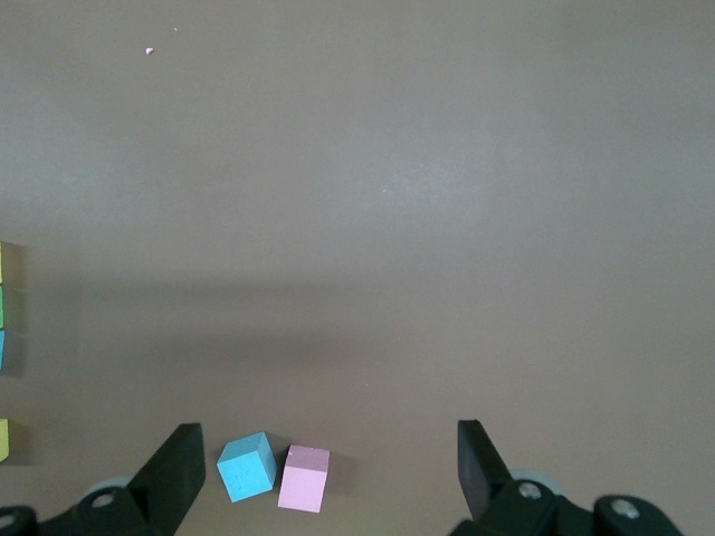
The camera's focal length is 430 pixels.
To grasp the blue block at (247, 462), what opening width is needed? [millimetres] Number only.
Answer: 75
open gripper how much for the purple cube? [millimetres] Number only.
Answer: 58
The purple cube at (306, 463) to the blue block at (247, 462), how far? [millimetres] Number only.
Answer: 81
